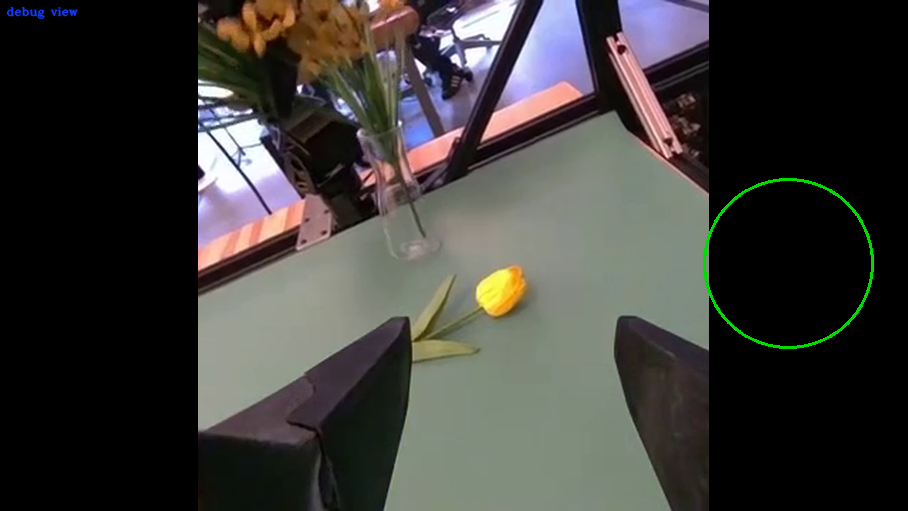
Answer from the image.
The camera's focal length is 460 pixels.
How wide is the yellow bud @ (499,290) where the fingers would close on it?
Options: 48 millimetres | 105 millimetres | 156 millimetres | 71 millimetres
48 millimetres
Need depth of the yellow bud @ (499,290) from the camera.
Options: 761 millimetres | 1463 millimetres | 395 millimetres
395 millimetres
